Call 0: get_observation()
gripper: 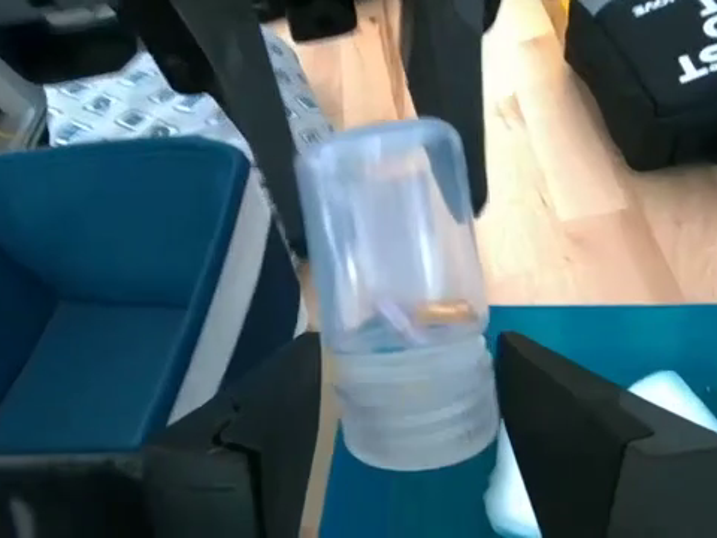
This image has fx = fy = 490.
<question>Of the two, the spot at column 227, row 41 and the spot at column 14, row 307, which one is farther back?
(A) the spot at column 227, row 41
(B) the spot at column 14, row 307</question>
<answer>B</answer>
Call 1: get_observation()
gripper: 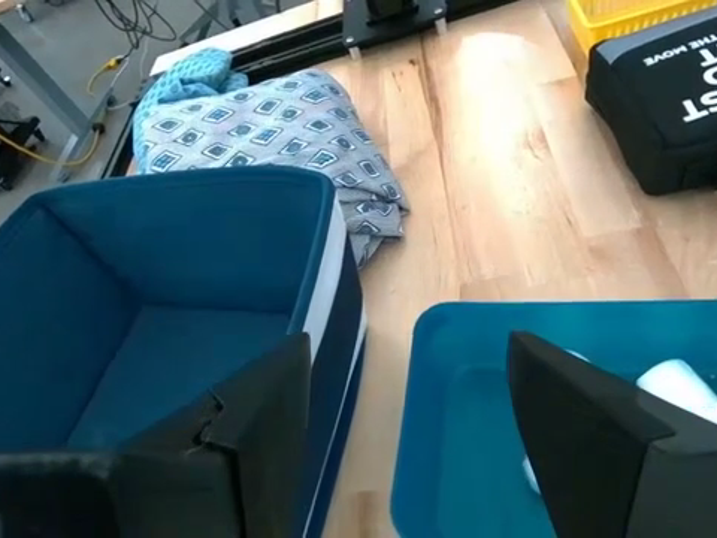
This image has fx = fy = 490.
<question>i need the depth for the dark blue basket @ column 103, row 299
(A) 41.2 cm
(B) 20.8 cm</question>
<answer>A</answer>
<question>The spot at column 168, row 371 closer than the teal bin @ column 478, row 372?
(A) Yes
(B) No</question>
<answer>B</answer>
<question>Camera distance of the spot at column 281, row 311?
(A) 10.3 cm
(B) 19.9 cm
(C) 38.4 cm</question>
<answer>C</answer>
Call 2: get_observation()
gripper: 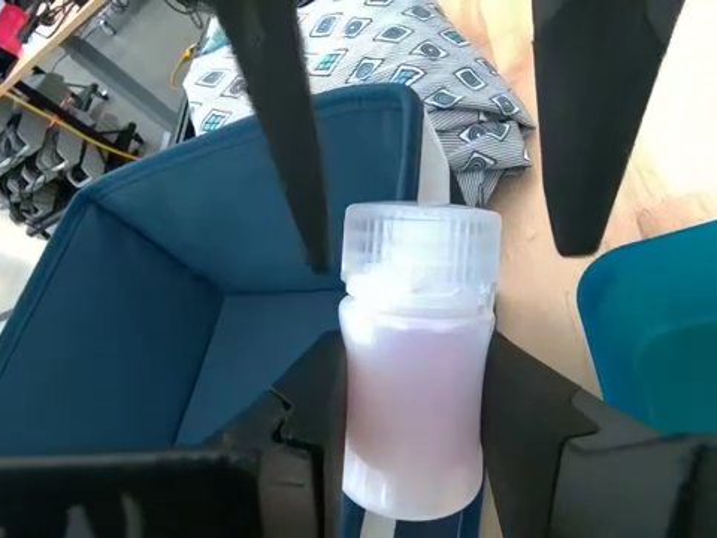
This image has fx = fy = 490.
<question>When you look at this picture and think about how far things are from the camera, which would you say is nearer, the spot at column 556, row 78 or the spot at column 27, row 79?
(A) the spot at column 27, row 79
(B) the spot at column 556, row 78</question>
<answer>B</answer>
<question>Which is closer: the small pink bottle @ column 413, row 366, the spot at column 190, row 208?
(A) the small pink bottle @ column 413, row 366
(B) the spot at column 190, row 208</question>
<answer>A</answer>
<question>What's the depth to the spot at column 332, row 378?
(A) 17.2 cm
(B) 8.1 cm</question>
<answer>B</answer>
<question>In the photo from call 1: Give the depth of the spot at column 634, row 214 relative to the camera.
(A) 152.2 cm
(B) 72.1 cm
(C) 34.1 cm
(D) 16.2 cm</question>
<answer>C</answer>
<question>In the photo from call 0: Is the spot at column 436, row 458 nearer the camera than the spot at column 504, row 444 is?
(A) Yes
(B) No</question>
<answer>A</answer>
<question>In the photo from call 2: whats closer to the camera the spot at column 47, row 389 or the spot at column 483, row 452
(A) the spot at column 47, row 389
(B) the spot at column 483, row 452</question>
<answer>B</answer>
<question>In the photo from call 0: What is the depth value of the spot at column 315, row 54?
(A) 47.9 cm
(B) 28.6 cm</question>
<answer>A</answer>
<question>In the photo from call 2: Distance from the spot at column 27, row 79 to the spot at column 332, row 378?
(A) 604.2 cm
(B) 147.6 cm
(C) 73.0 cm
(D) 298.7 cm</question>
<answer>D</answer>
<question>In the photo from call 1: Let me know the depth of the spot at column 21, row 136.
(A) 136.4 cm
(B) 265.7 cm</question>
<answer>B</answer>
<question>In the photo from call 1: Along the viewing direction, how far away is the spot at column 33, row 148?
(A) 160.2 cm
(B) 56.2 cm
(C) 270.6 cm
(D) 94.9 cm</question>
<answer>C</answer>
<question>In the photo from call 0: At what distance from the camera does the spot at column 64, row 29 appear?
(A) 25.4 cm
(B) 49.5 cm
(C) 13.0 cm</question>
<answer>C</answer>
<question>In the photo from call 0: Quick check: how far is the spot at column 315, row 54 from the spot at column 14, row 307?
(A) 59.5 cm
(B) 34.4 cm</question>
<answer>B</answer>
